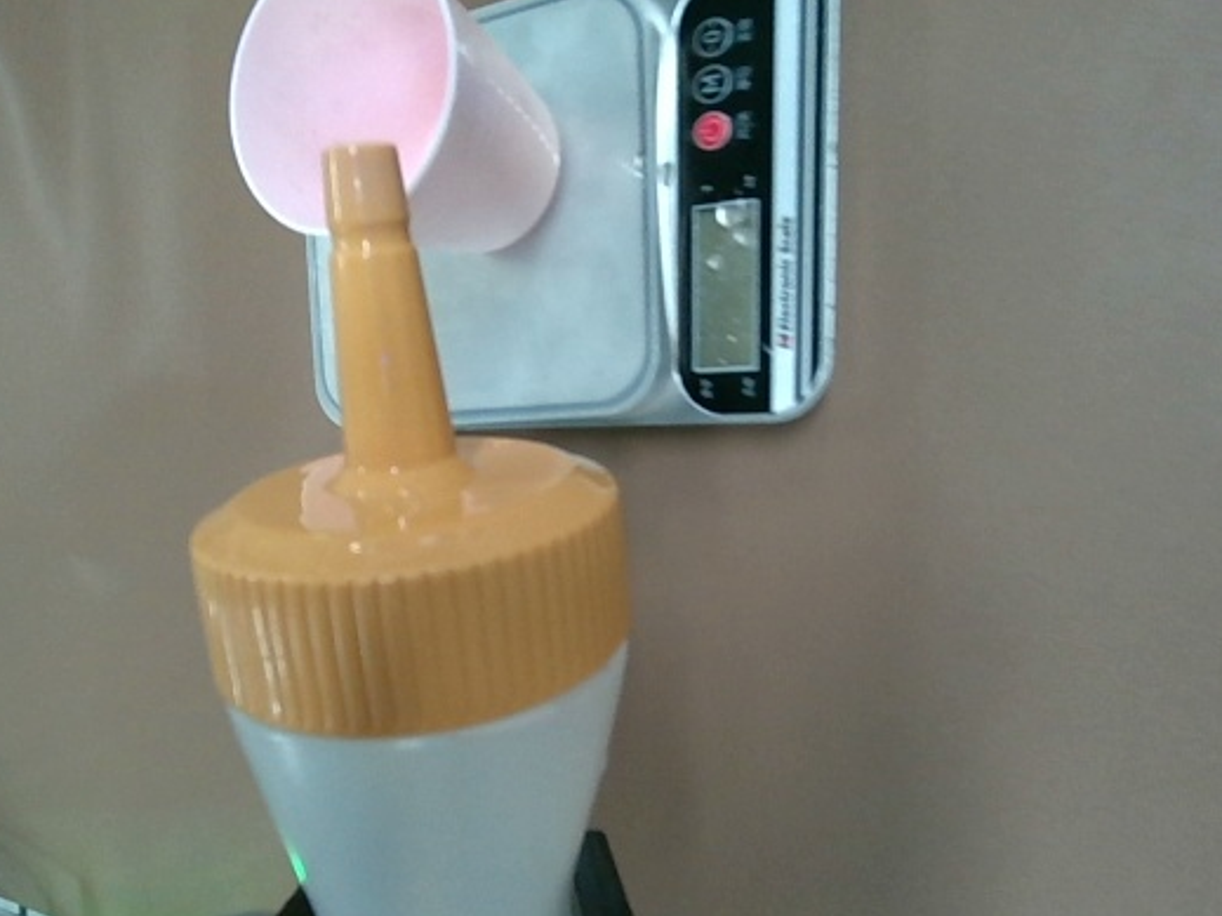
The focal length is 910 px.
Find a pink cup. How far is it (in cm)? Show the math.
Location: (347, 60)
Edge pixels: (231, 115), (549, 115)
Apparent span = 549 - 231 = 318 px
Real span ≈ 9.8 cm
Distance from the camera = focal length * real span / apparent span = 910 * 9.8 / 318 = 28.0 cm
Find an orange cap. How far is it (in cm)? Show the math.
Location: (420, 580)
Edge pixels: (360, 147), (429, 730)
Apparent span = sqrt((429 - 360)^2 + (730 - 147)^2) = 587 px
Real span ≈ 6.4 cm
Distance from the camera = focal length * real span / apparent span = 910 * 6.4 / 587 = 9.9 cm
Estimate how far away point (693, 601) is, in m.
0.344
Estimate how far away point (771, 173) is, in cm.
29.2
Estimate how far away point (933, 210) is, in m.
0.290
